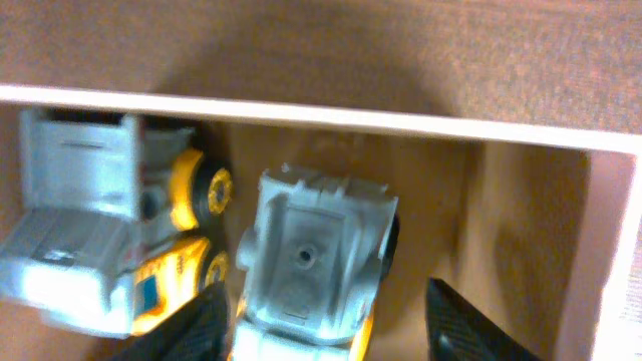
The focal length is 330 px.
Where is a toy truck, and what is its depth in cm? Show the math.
Position in the image: (112, 250)
Opposite edges: (109, 336), (122, 116)
Apparent span = sqrt((122 - 109)^2 + (336 - 116)^2) = 220 px
Real span: about 8.1 cm
Distance = focal length * real span / apparent span = 330 * 8.1 / 220 = 12.2 cm
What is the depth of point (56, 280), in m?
0.11
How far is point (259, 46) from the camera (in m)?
0.17
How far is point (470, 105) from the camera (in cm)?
15.5
